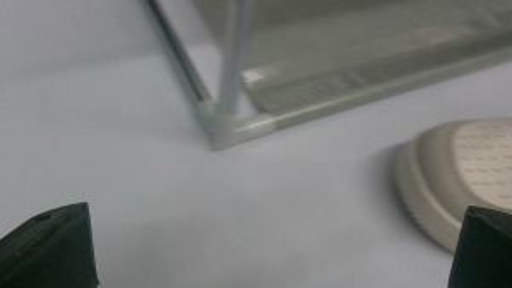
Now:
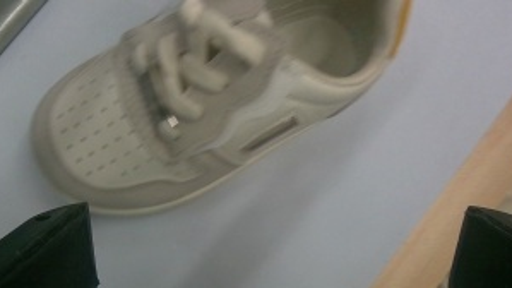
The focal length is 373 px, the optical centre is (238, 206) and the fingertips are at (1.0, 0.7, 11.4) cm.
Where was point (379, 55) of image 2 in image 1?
out of view
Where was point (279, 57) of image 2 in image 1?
out of view
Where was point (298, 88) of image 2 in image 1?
out of view
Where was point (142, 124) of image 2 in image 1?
out of view
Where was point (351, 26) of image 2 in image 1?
out of view
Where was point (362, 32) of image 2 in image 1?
out of view
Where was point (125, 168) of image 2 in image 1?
[509, 193]
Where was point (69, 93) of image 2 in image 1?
[470, 127]
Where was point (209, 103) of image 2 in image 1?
out of view
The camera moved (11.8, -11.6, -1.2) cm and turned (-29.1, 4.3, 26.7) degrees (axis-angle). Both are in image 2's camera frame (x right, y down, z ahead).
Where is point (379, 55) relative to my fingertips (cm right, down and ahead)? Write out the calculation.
Same point in image 1: out of view, so can't triangulate
Depth ≈ 13.4 cm
Right of the camera = (x - centre x) × depth / focal length = (379 - 238) × 13.4 / 373 = 5.1 cm
Down from the camera = (y - centre y) × depth / focal length = (55 - 206) × 13.4 / 373 = -5.4 cm
Offset = (right, down, depth) - fingertips = (5.1, -5.4, 13.4) - (1.0, 0.7, 11.4) = (4.1, -6.1, 2.0) cm
Between the fingers? no
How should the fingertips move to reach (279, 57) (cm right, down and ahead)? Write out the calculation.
Same point in image 1: out of view, so can't triangulate
Depth ≈ 12.2 cm
Right of the camera = (x - centre x) × depth / focal length = (279 - 238) × 12.2 / 373 = 1.3 cm
Down from the camera = (y - centre y) × depth / focal length = (57 - 206) × 12.2 / 373 = -4.9 cm
Offset = (right, down, depth) - fingertips = (1.3, -4.9, 12.2) - (1.0, 0.7, 11.4) = (0.3, -5.6, 0.8) cm
Between the fingers? no
